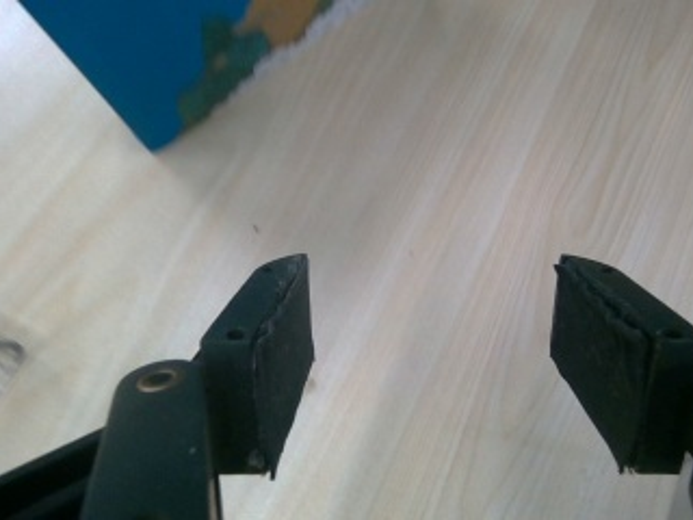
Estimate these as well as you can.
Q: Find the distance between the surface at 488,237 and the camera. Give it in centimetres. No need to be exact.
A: 21
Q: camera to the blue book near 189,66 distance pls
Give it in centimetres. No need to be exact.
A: 20
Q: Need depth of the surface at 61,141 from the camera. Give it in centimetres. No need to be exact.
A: 23
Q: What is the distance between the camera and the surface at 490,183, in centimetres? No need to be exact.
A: 22
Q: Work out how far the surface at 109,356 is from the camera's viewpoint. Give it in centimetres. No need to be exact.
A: 20
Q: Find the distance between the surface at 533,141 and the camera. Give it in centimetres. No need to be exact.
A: 22
